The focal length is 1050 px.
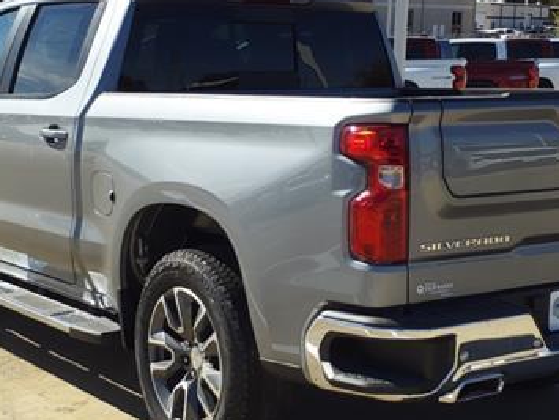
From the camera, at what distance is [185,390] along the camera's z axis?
4358mm

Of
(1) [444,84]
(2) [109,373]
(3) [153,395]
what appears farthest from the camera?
(1) [444,84]

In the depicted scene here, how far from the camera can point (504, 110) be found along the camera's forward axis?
3662 millimetres

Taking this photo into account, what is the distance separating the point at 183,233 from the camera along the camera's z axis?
4.65 meters

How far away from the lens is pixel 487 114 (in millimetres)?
3630

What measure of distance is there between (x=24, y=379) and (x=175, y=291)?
1.59 m

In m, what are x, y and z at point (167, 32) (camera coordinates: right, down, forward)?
(-0.54, -0.87, 5.05)

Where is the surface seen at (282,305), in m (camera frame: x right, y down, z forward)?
(0.01, 0.34, 3.78)

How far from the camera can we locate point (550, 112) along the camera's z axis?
3.78 m

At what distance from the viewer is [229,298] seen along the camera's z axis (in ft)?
13.2

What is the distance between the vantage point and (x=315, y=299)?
12.0 ft

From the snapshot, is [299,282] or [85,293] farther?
[85,293]

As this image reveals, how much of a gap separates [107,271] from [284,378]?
4.08 ft

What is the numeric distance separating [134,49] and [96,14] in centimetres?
32

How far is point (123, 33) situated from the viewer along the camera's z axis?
4.92 metres

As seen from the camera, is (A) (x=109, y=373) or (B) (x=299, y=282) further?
(A) (x=109, y=373)

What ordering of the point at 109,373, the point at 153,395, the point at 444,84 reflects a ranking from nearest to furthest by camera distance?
the point at 153,395 → the point at 109,373 → the point at 444,84

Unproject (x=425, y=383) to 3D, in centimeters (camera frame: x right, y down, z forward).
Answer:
(49, 58, 353)

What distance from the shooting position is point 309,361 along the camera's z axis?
3671mm

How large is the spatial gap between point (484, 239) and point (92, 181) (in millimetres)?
1923

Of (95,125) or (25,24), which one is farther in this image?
(25,24)

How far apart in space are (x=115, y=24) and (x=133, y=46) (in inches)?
5.2

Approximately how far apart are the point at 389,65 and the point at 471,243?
238 cm
